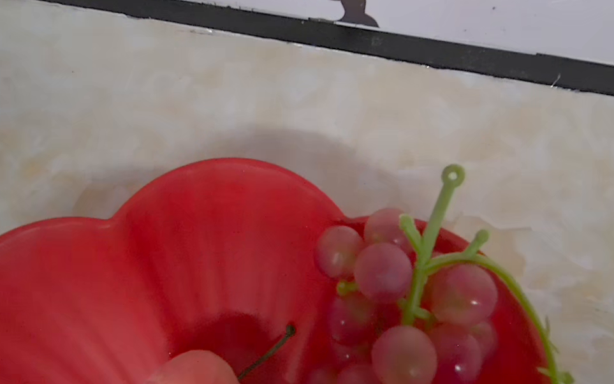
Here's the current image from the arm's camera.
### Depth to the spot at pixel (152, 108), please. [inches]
9.4 in

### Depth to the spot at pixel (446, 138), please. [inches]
9.5 in

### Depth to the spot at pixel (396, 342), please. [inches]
5.0 in

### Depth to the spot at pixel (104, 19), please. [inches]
10.5 in

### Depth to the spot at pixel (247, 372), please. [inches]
6.8 in

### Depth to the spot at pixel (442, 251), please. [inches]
5.8 in

